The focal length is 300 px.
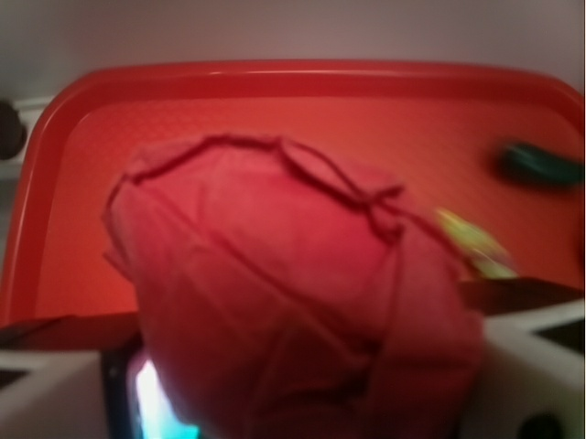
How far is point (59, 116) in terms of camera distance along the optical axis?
18.7cm

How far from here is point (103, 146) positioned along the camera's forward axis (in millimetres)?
191

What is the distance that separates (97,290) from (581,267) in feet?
0.936

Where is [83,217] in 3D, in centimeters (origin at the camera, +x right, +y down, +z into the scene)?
(-11.7, -0.4, 17.7)

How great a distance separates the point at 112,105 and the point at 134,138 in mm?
35

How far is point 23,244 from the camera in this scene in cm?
16.6

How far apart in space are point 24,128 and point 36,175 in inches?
2.80

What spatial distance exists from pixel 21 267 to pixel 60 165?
69 millimetres

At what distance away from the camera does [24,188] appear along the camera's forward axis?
0.172 metres

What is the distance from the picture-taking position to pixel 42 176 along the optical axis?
0.179 meters

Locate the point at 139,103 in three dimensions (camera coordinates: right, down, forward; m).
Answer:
(-0.094, -0.082, 0.200)

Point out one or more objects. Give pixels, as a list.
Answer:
- red paper (293, 302)

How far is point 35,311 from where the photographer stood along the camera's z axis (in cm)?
16.6

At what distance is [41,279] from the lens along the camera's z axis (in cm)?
17.1

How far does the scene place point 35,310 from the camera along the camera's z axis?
16.6 centimetres
